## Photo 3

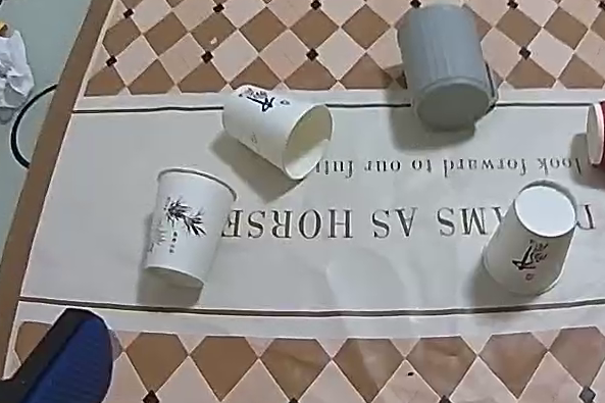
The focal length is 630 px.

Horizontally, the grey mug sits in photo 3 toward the right.
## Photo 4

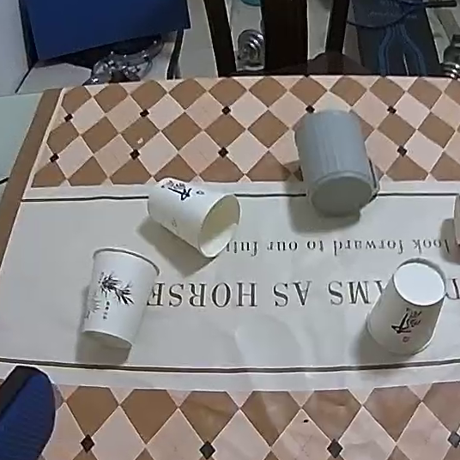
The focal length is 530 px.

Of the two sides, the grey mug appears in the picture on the right.
